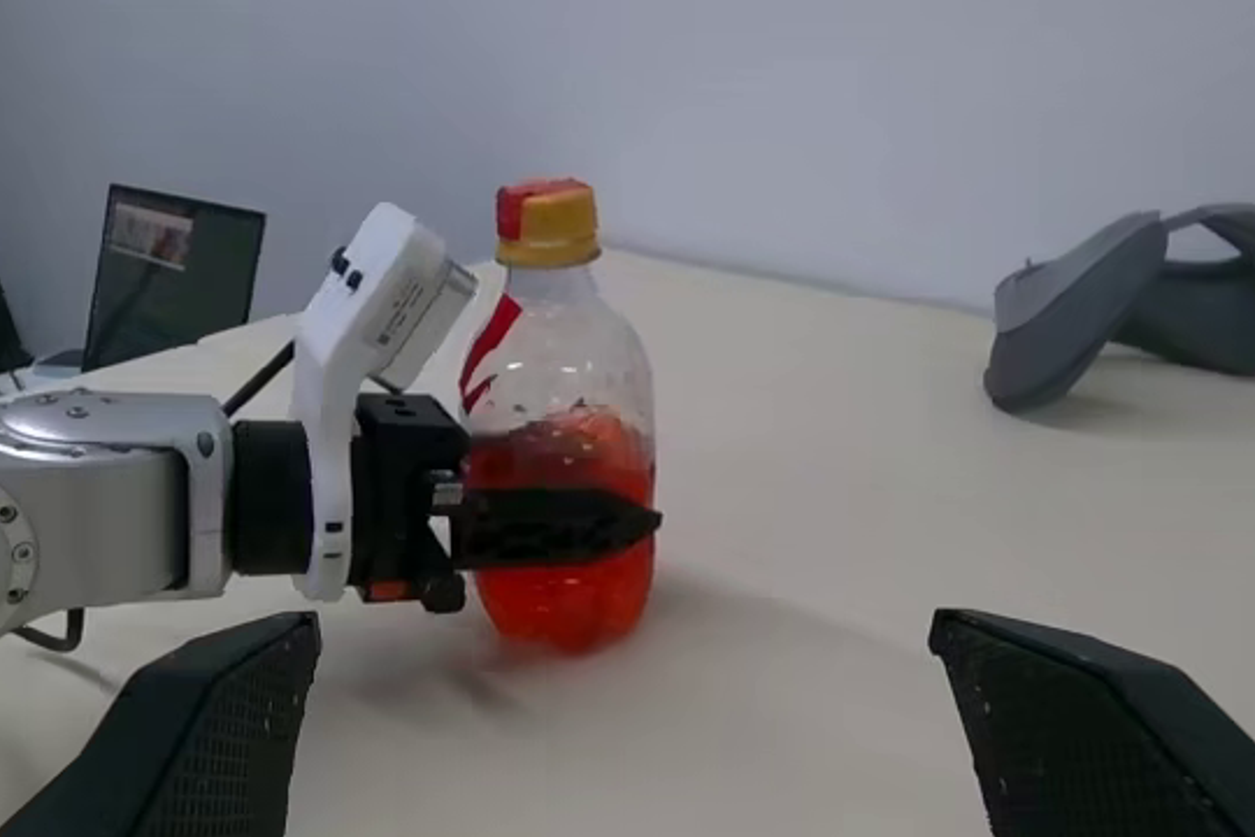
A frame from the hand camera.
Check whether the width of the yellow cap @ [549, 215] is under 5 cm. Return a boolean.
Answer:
true
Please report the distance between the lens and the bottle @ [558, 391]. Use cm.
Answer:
28.7 cm
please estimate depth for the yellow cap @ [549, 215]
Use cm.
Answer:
26.7 cm
